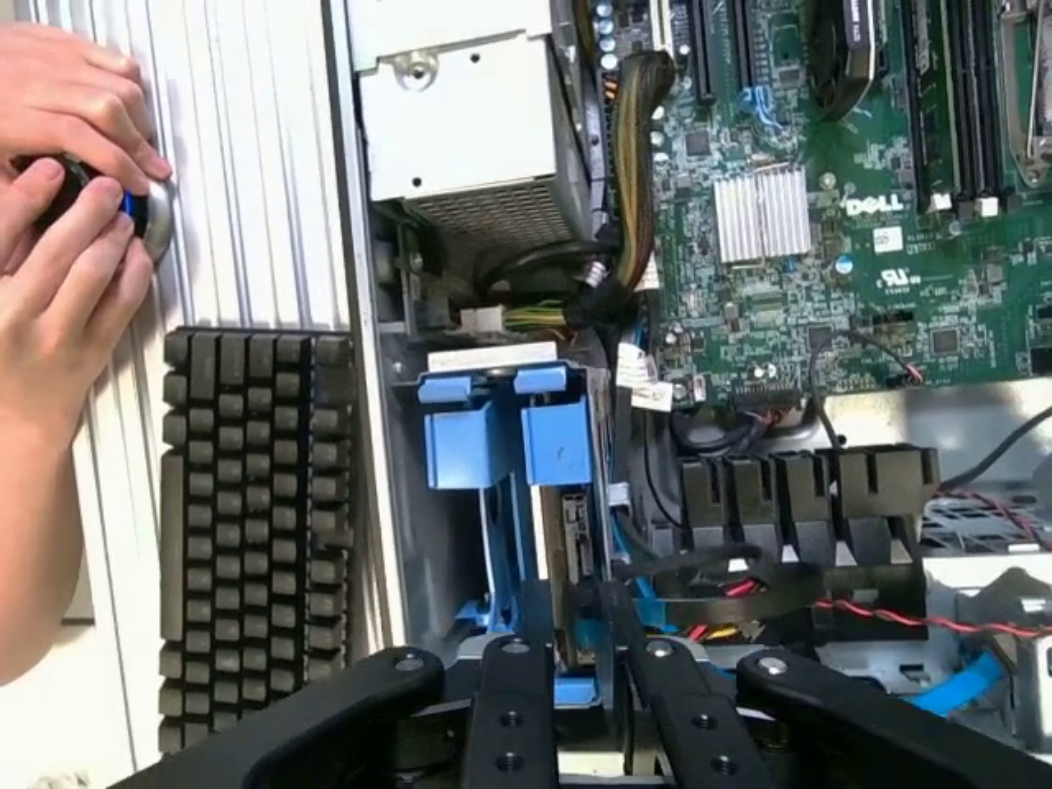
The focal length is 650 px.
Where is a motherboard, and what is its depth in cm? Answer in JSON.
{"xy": [848, 165], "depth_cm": 32.4}
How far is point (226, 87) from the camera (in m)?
0.408
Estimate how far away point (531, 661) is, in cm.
10.2
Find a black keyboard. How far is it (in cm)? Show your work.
Position in the image: (257, 469)
Endpoints: (161, 541), (350, 545)
Span in pixels = √((350 − 161)² + (545 − 541)²) = 189 px
Real span ≈ 11.9 cm
Distance = focal length × real span ÷ span in pixels = 650 × 11.9 ÷ 189 = 40.9 cm
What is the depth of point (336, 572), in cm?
37.0
